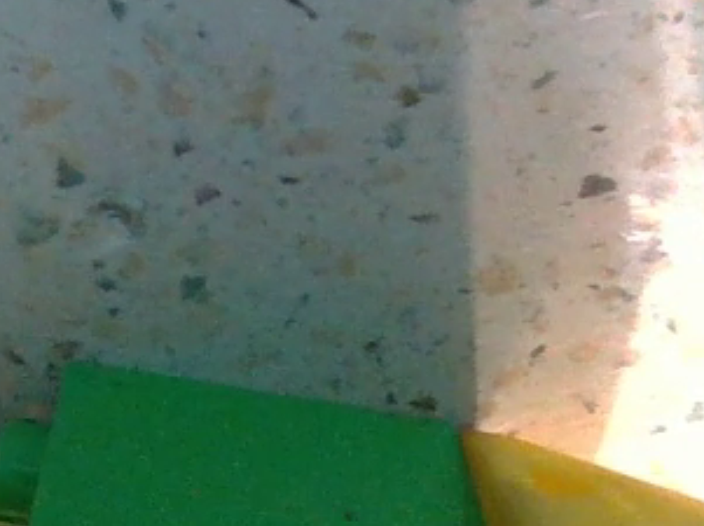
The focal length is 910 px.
1. How far away does the spot at pixel x=214, y=272 sit from the point where this was shot in millimetres? Number only.
80
2. Give me the range from the camera to the spot at pixel x=691, y=209. I need it in millimetres. Number only.
82
3. Determine whether the spot at pixel x=246, y=195 is located at a distance greater than 40 millimeters from the camera. Reply YES or NO.
YES
4. Give the 3D distance separating the spot at pixel x=333, y=433 and the spot at pixel x=691, y=209. I need it in millimetres. Number only.
37
